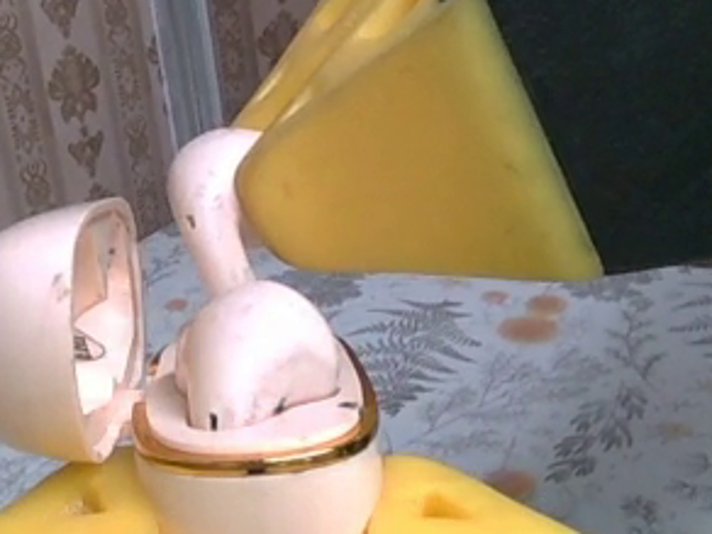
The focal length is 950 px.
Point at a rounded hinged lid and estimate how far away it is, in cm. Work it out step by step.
Position in the image: (47, 298)
Edges: (45, 213), (45, 454)
Size in pixels = 454 − 213 = 241 px
Real size ≈ 2.1 cm
Distance from the camera = focal length × real size / size in pixels = 950 × 2.1 / 241 = 8.3 cm
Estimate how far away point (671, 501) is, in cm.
47.6
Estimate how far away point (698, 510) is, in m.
0.47
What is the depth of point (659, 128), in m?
0.10
